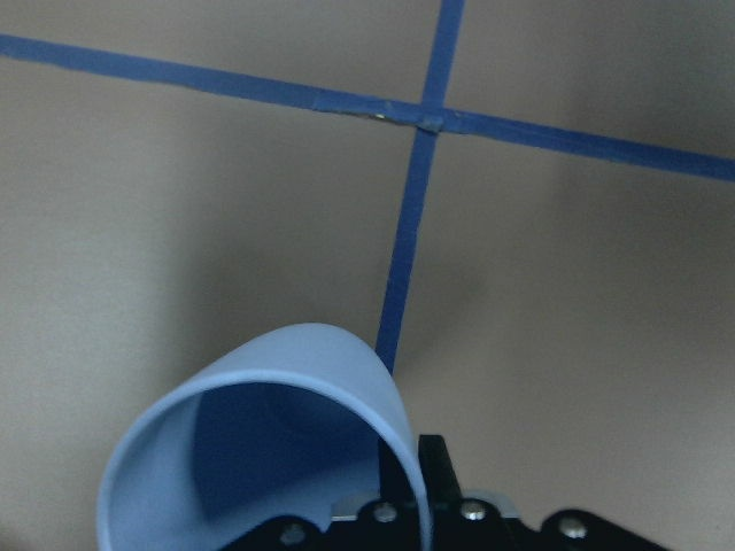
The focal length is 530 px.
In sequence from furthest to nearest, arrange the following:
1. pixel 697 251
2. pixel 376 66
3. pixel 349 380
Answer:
pixel 697 251
pixel 376 66
pixel 349 380

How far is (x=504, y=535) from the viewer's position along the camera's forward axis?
0.107m

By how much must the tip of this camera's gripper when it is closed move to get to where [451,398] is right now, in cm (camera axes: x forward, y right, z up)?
(8.8, 2.5, 0.1)

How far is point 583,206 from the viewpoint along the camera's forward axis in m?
0.241

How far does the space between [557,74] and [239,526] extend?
0.220 m

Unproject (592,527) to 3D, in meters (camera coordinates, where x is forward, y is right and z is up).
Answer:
(0.104, 0.044, -0.049)

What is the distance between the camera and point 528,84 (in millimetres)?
233

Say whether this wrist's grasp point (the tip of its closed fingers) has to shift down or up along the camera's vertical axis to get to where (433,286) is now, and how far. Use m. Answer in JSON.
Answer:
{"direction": "up", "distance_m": 0.053}

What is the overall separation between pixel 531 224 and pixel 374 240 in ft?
0.233

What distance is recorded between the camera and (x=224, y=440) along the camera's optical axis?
0.191 metres

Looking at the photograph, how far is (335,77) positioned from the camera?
0.227m

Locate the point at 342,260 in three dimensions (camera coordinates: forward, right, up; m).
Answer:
(0.236, -0.012, 0.008)

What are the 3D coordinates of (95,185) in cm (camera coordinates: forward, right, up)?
(22.5, -11.6, 3.9)

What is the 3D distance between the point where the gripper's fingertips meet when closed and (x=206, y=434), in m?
0.072

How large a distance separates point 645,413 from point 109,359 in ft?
0.820

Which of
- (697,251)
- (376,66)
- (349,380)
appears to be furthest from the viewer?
(697,251)

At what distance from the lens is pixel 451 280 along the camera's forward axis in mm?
241

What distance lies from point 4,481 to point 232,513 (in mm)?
135

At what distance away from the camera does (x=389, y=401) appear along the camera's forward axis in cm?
16.1

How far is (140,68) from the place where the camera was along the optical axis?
0.220 meters

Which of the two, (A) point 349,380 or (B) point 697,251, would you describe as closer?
(A) point 349,380

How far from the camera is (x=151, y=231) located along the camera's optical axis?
0.229 metres

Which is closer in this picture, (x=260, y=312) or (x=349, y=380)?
(x=349, y=380)

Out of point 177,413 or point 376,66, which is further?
point 376,66

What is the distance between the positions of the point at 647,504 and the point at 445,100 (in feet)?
0.714

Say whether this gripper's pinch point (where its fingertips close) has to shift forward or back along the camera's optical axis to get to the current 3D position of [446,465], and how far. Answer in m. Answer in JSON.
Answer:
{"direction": "back", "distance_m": 0.022}
